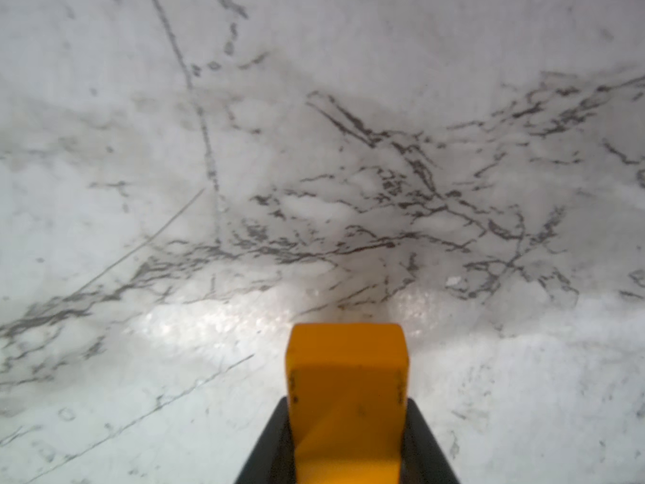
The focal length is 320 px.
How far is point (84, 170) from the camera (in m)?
0.088
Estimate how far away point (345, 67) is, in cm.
8.0
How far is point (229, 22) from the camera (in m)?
0.076
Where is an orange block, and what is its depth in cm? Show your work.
Position in the image: (348, 361)
Edge pixels: (290, 423), (403, 423)
Size in the image = 403 − 290 = 113 px
Real size ≈ 2.8 cm
Depth = focal length × real size ÷ size in the image = 320 × 2.8 ÷ 113 = 7.9 cm
